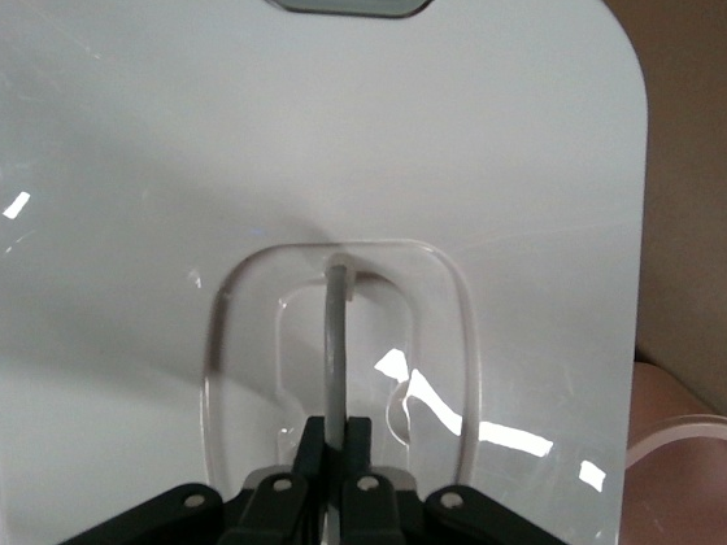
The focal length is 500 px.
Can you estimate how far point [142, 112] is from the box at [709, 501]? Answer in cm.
42.8
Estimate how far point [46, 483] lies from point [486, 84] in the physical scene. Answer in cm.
20.2
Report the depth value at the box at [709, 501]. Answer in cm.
35.2
